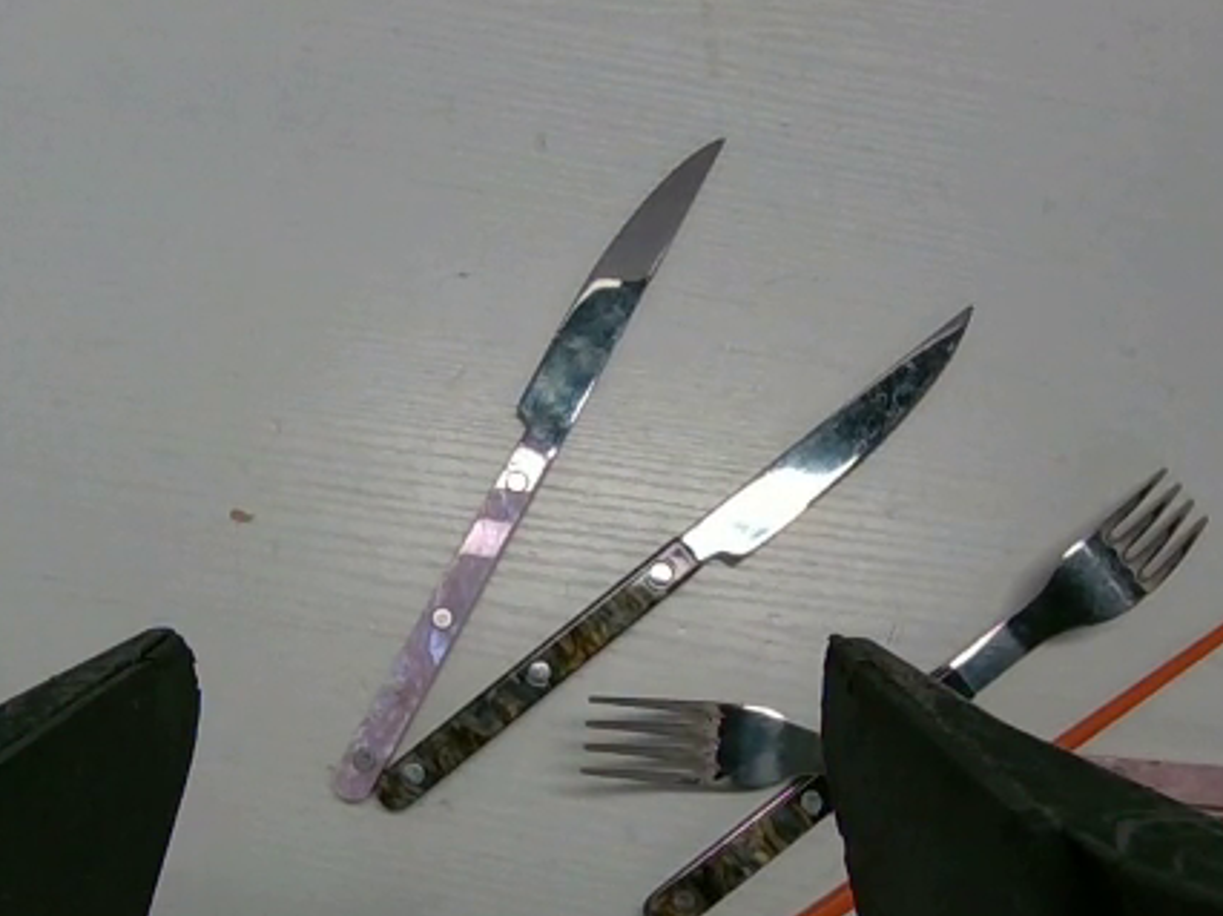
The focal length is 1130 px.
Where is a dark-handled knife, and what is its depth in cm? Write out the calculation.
Pixel: (816, 463)
Edges: (386, 802), (952, 357)
Size in the image = √((952 - 386)² + (802 - 357)²) = 720 px
Physical size ≈ 21.9 cm
Distance = focal length × physical size / size in the image = 1130 × 21.9 / 720 = 34.4 cm
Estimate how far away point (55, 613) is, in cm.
33.0
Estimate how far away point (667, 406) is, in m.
0.347
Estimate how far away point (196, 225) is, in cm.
35.2
